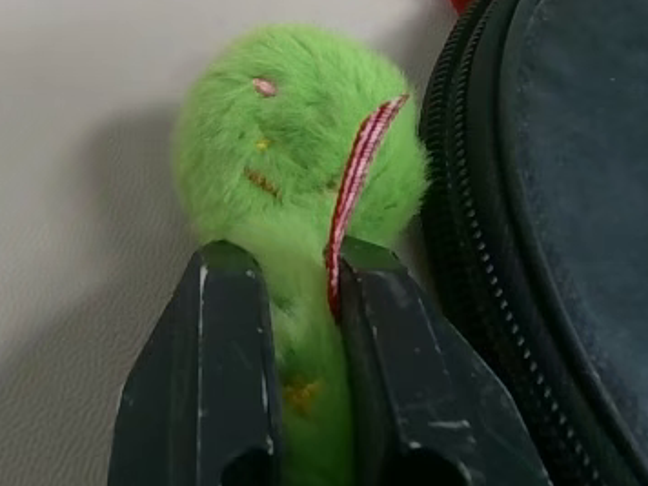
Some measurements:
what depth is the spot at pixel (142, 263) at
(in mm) About 109 mm.
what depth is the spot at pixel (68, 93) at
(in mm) About 120 mm.
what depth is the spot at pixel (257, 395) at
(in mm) About 66 mm.
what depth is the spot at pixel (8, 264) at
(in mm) About 104 mm.
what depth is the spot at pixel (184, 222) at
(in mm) About 113 mm.
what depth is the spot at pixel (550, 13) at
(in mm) About 135 mm.
